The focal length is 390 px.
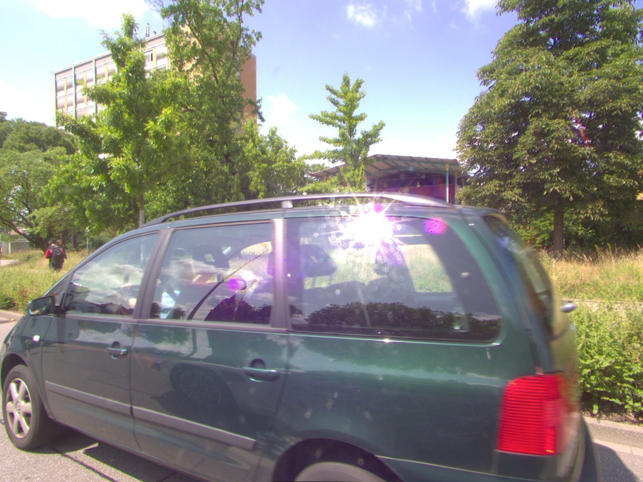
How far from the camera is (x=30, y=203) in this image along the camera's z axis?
28.7 m

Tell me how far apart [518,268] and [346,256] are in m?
0.67

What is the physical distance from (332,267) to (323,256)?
133mm

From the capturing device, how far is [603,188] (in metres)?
13.9

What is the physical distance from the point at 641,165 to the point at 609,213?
66.1 inches

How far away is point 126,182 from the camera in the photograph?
702 cm

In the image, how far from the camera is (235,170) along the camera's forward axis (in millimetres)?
22502

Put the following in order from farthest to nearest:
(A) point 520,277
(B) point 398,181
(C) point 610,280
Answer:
1. (B) point 398,181
2. (C) point 610,280
3. (A) point 520,277

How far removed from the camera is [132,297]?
2.78 m

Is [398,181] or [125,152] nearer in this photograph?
[125,152]

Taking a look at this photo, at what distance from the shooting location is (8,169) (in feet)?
85.8

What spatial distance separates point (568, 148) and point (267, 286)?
12.4 meters

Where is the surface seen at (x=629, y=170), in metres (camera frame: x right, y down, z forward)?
(9.12, -2.02, 11.98)

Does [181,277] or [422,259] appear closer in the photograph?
[422,259]

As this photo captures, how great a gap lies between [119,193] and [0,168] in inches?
1033

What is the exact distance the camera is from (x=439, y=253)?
5.51 feet

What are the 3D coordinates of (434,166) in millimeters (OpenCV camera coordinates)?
(12512, -7975, 44322)

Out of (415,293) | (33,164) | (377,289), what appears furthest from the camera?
(33,164)

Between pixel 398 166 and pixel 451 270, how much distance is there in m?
49.2

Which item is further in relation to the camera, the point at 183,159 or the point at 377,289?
the point at 183,159

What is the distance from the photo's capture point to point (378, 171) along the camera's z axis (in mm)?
49991

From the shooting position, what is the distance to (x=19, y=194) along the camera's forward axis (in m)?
30.2

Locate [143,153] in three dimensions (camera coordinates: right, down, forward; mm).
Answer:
(-3787, -1783, 8330)
